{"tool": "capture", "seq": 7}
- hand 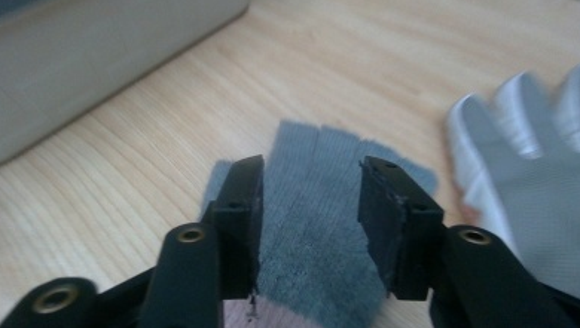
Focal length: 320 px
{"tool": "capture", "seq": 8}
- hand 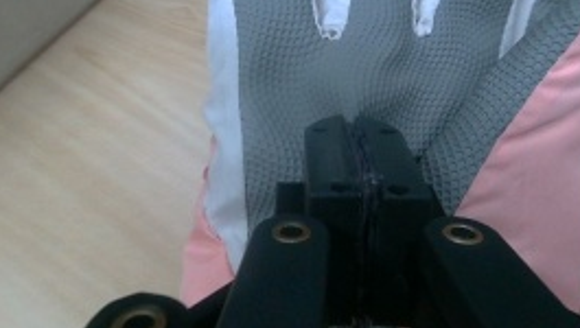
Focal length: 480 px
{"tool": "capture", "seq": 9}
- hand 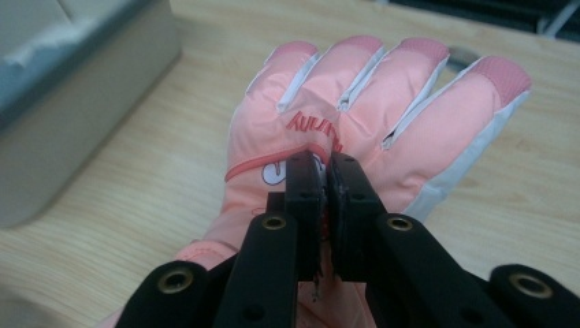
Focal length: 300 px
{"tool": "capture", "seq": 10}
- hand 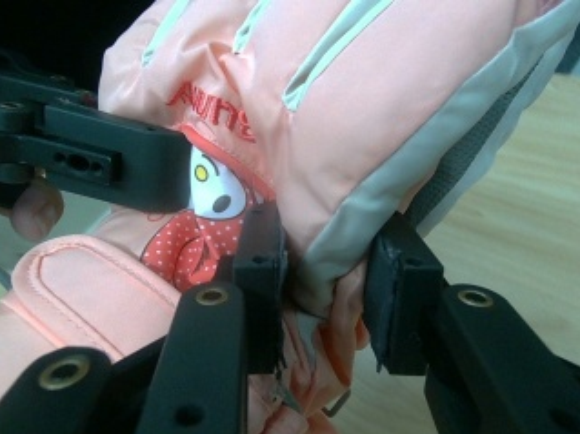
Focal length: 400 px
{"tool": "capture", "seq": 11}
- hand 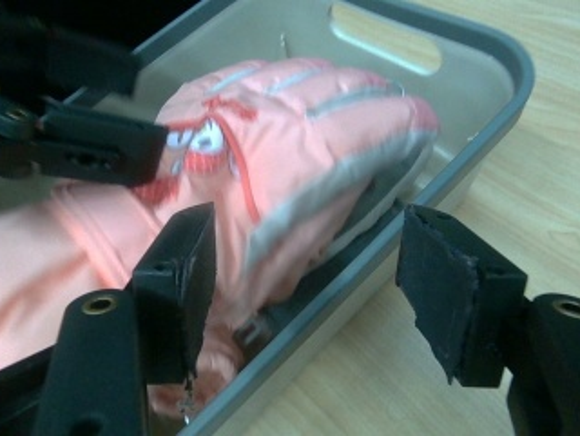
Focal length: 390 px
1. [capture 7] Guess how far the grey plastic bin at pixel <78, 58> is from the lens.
186 millimeters.
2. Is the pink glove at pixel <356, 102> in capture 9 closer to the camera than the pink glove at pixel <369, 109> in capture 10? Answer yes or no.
No.
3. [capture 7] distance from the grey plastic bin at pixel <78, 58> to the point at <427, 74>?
226 millimeters.
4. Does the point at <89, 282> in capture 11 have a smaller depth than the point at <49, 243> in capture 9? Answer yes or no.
Yes.
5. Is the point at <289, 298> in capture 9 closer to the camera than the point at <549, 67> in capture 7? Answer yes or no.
Yes.
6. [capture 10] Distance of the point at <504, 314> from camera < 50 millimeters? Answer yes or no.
No.
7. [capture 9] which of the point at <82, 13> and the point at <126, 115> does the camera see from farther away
The point at <82, 13>.
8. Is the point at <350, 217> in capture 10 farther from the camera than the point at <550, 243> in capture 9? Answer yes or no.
No.
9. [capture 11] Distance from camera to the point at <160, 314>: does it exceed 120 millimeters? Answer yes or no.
No.
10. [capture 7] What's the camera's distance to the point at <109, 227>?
165 millimeters.
